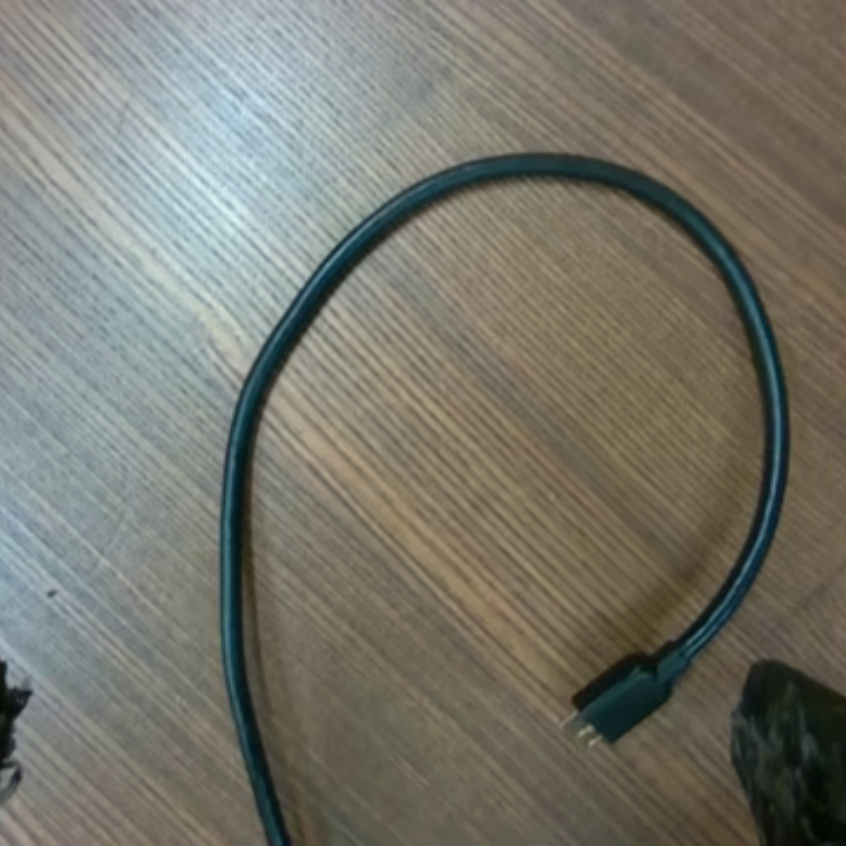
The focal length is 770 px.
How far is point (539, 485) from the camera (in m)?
0.198
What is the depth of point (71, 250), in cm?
20.8
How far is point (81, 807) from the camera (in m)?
0.203
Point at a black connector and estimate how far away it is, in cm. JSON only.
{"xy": [628, 692], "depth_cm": 19.0}
